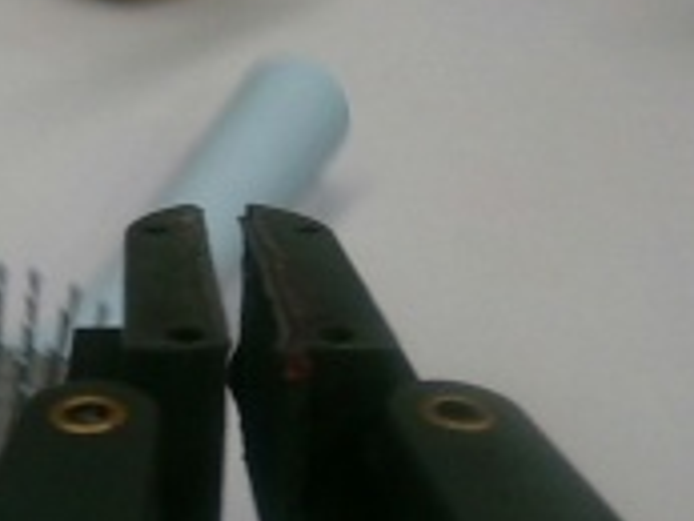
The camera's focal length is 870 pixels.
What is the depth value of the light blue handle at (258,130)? 21.2 centimeters
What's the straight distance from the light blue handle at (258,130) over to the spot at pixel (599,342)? 9.5 centimeters
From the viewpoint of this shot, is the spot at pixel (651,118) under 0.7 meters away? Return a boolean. true
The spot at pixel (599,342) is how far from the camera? 21.8 centimeters
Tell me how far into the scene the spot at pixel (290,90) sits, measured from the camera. 22.1 centimeters
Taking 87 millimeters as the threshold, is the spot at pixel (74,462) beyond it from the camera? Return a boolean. false
